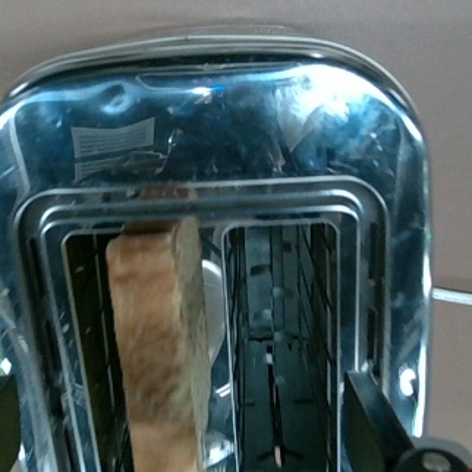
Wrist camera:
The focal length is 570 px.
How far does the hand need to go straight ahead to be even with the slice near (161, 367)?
Close to 8 millimeters.
